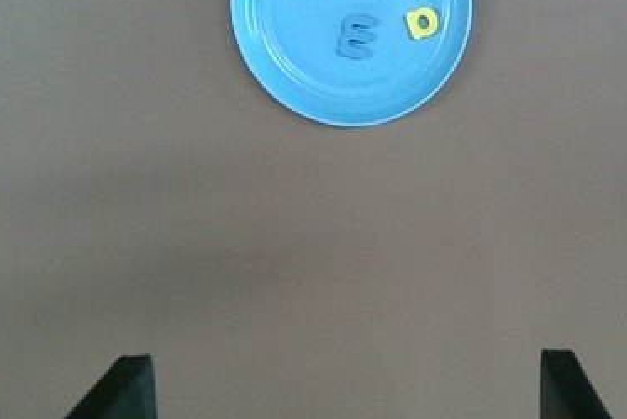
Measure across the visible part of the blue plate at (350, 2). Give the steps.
Physical span ≈ 19.6 cm
Opposite edges: (232, 4), (471, 4)
Span in pixels = 471 - 232 = 239 px
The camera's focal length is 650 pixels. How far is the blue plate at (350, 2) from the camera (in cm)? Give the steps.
Depth = focal length × physical span / span in pixels = 650 × 19.6 / 239 = 53.3 cm
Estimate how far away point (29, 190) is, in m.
0.579
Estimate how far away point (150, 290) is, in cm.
59.9
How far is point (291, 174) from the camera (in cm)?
58.2
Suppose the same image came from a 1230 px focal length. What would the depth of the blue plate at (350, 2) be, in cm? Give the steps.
Depth = focal length × physical span / span in pixels = 1230 × 19.6 / 239 = 100.9 cm
